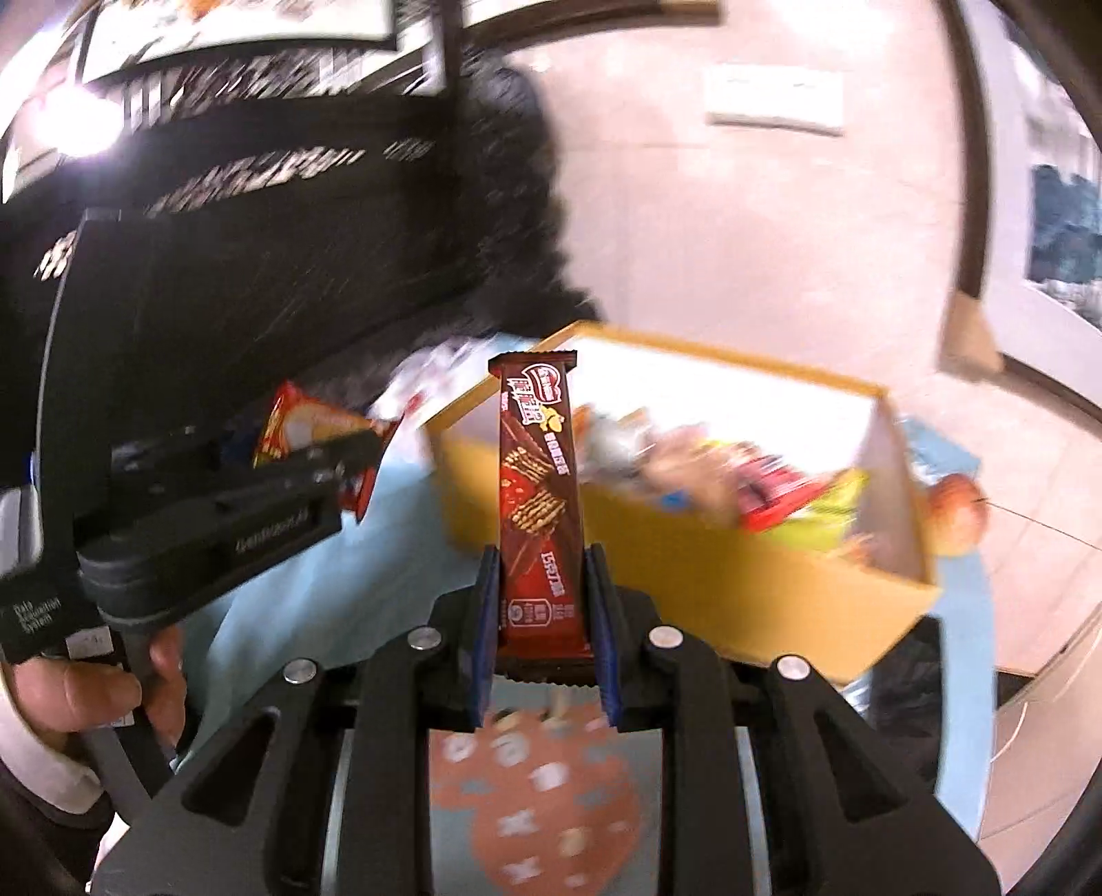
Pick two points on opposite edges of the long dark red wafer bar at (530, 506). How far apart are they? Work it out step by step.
True size ≈ 2.5 cm
Endpoints: (498, 508), (579, 505)
Apparent size = √((579 − 498)² + (508 − 505)²) = 81 px
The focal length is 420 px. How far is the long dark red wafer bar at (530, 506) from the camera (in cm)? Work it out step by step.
Distance = focal length × true size / apparent size = 420 × 2.5 / 81 = 13.0 cm
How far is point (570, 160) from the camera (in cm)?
51.4
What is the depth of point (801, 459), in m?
0.371
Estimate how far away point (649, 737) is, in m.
0.210
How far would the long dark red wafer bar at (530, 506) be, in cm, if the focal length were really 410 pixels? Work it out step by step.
Distance = focal length × true size / apparent size = 410 × 2.5 / 81 = 12.7 cm
